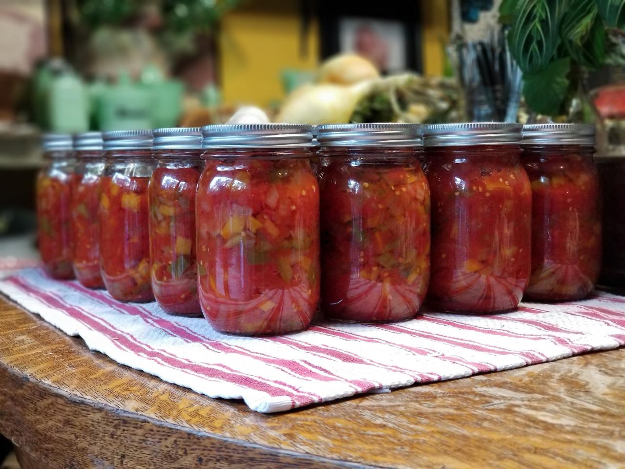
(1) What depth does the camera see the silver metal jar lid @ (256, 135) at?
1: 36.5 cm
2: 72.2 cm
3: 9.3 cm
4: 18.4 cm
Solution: 2
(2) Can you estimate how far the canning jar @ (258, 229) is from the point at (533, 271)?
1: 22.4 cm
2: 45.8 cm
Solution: 1
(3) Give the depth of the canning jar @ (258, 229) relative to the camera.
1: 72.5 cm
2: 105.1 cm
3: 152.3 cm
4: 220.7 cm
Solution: 1
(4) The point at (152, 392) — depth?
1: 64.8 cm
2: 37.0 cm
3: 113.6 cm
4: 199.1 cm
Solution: 1
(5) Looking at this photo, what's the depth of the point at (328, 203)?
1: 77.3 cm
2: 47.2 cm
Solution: 1
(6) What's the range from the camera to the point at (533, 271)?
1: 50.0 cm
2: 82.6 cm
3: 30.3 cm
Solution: 2
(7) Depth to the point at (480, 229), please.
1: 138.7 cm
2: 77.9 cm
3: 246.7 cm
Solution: 2
